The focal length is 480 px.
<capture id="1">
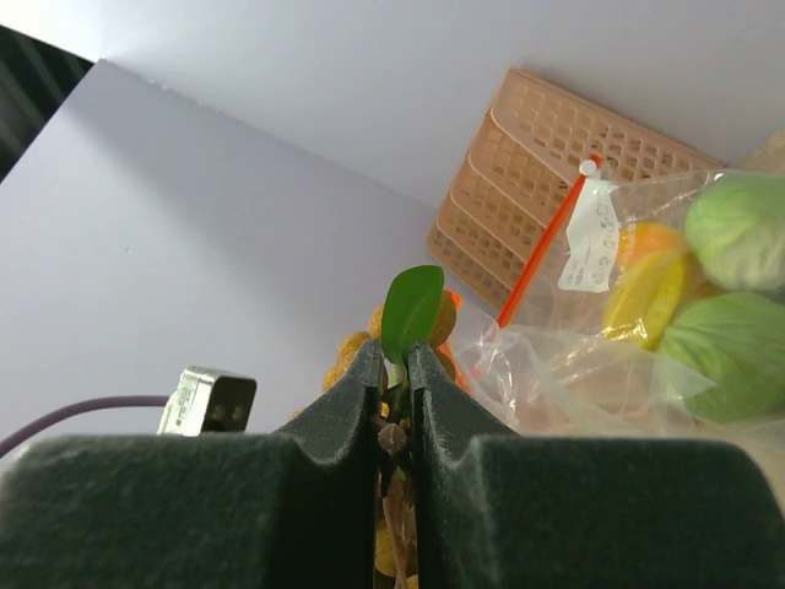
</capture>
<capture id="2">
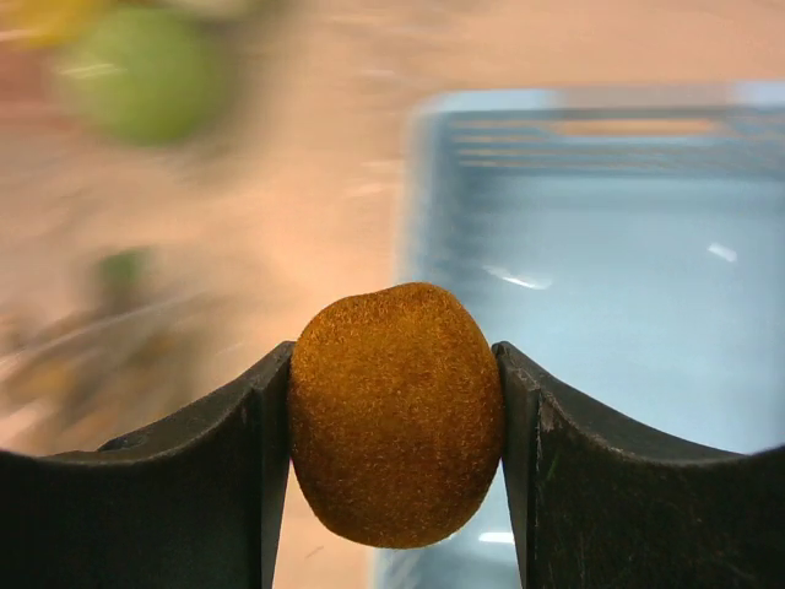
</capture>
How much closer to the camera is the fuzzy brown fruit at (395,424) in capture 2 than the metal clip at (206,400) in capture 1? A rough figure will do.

140 millimeters

